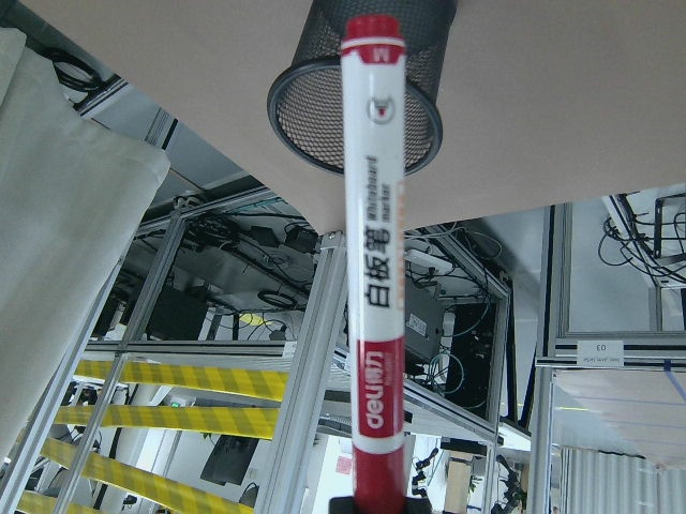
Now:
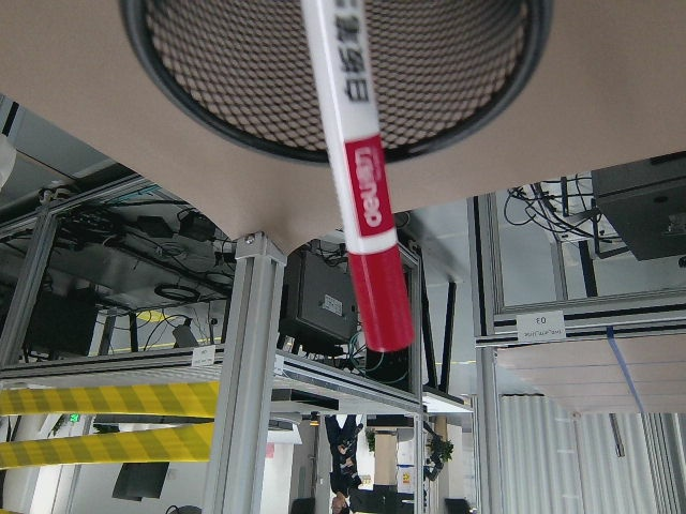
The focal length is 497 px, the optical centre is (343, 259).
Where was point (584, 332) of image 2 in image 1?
[641, 362]
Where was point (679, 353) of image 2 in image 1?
out of view
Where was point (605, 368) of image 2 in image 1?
[672, 408]
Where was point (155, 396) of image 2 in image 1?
[249, 380]
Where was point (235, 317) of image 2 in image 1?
[315, 291]
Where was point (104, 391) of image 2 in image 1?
[208, 371]
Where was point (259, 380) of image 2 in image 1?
[327, 336]
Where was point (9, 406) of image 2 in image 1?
[130, 375]
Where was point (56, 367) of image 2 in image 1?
[171, 346]
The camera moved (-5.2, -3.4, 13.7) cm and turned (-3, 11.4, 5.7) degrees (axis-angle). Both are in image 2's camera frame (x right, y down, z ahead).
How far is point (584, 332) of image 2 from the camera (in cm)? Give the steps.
Match in image 1: (641, 362)
Lens distortion: small
Corrected for the turn = (641, 362) rotated by (3, -11.4, -5.7) degrees = (524, 305)
Shift in x = 524 - 584 = -60 px
Pixels from centre = 524 - 343 = 181 px
Depth = (focal length * move right - pixels from centre * move ahead) / shift = (497 * (-5.2) - 181 * 13.7) / (-60) = (-2584.4 - 2479.7) / (-60) = -5064.1 / (-60) = 84.4 cm
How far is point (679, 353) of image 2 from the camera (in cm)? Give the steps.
Match in image 1: out of view, so can't triangulate
Depth ~ 89.7 cm
